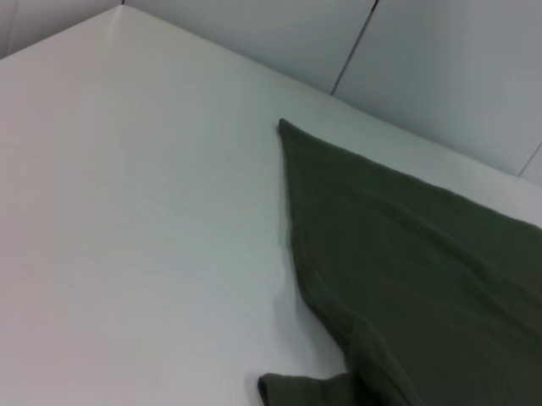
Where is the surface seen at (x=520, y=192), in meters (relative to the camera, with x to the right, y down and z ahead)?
(0.431, -0.024, 0.880)

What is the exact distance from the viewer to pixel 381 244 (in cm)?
45.2

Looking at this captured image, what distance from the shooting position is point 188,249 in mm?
326

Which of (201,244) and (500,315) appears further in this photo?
(500,315)

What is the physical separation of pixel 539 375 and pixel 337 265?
16.1cm

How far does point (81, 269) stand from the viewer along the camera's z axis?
10.58 inches

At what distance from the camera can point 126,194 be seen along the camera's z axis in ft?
1.151

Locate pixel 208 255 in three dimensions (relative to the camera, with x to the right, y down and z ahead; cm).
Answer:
(-3.6, 3.1, 33.0)

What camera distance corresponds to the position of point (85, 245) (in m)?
0.286

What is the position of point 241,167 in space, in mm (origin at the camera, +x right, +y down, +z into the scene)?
(-22, -37, 477)

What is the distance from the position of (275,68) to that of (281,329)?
69.2cm

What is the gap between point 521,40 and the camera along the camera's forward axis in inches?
34.51

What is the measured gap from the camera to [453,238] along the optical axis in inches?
21.04

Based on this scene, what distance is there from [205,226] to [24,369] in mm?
169

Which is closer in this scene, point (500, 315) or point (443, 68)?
point (500, 315)

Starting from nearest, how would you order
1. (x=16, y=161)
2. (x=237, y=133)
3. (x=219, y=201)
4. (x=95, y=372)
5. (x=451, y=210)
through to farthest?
(x=95, y=372) < (x=16, y=161) < (x=219, y=201) < (x=237, y=133) < (x=451, y=210)

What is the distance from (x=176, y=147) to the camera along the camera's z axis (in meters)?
0.455

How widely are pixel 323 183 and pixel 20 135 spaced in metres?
0.282

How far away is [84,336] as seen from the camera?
0.232 metres

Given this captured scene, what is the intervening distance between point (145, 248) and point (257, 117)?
1.159 ft

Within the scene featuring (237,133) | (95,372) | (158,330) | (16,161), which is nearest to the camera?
(95,372)

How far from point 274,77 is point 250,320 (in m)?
0.627

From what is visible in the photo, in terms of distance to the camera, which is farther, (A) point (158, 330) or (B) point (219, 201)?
(B) point (219, 201)
